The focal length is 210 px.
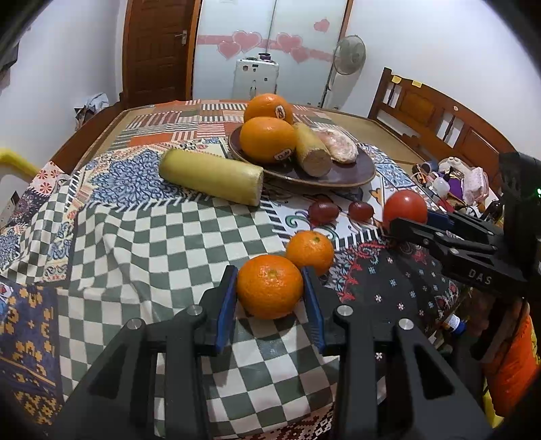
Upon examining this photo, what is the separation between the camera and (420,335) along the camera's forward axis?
5.2cm

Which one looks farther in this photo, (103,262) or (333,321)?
(103,262)

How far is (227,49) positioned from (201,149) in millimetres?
1962

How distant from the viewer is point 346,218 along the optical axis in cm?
20.0

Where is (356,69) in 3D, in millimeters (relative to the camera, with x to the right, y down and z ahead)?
(807, -1399, 1470)

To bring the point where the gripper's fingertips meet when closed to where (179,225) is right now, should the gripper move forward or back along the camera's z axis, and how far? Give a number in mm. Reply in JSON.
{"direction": "forward", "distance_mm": 32}

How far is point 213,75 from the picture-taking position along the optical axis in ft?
5.350

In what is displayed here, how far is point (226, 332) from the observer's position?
2.92 inches

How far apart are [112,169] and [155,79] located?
2.590 meters

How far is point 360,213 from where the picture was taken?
193 millimetres

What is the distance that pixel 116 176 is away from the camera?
0.202m

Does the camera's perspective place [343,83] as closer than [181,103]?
No

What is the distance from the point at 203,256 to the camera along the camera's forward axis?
5.72 inches

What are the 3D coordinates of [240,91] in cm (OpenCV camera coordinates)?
(-26.0, -108.6, 153.5)

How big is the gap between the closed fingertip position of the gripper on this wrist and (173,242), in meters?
0.080

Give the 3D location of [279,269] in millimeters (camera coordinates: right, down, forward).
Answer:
(4, 26, 104)

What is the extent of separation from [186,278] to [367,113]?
2010mm

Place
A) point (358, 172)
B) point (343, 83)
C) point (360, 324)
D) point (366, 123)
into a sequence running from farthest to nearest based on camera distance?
point (343, 83) > point (366, 123) > point (358, 172) > point (360, 324)

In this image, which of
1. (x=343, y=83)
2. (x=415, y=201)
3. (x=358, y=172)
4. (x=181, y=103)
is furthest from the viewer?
(x=343, y=83)

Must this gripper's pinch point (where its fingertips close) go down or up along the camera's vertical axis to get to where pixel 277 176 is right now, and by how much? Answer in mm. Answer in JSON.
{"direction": "up", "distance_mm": 74}

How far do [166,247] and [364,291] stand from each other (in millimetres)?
155

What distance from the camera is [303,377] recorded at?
9.0cm

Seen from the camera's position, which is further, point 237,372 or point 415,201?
point 415,201

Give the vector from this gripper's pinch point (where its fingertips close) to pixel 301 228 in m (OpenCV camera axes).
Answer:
(0.027, -0.026, 0.050)

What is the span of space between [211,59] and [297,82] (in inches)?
36.60

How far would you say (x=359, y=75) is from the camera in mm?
1550

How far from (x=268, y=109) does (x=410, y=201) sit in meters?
0.195
